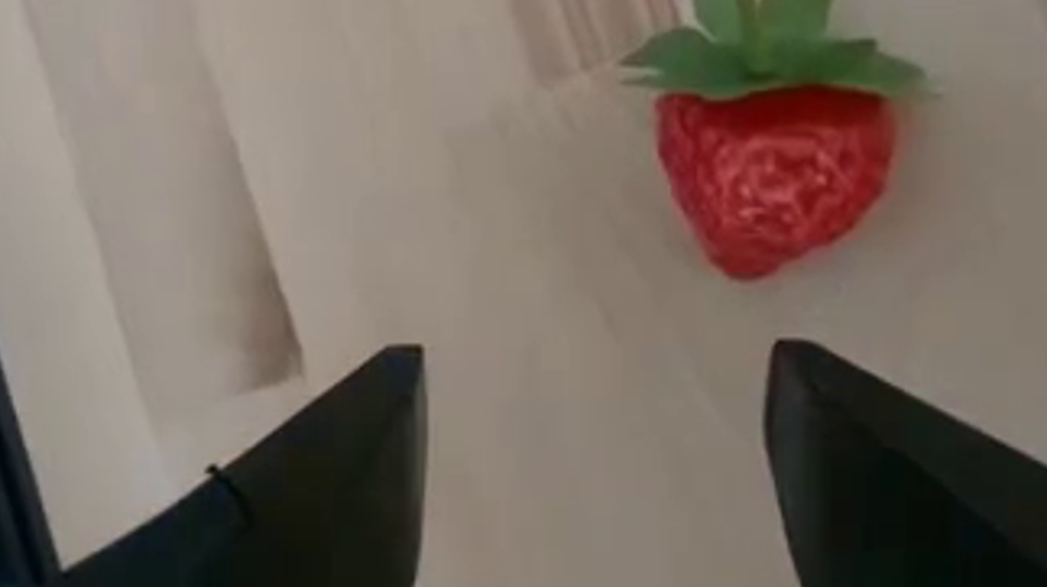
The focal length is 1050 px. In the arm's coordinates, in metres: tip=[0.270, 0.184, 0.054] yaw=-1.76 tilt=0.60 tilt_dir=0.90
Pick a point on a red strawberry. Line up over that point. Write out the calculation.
Red strawberry: pixel (779, 160)
Spot straight below the gripper: (764, 297)
Gap right in the picture ≈ 0.010 m
Gap up in the picture ≈ 0.022 m
Picture right, in the arm's axes = (cos(yaw), sin(yaw)) = (cos(-1.76), sin(-1.76)) = (-0.188, -0.982)
Picture up, in the arm's axes = (-sin(yaw), cos(yaw)) = (0.982, -0.188)
Move = gap right × picture right + gap up × picture up = 0.010 × (-0.188, -0.982) + 0.022 × (0.982, -0.188) = (0.020, -0.014) m
New position = tip + move = (0.270, 0.184) + (0.020, -0.014) = (0.290, 0.170) m
Length of the move = √(0.020² + (-0.014)²) = 0.024 m
Lined up before the move (within 0.02 m)? 0.024 ≥ 0.02, so no
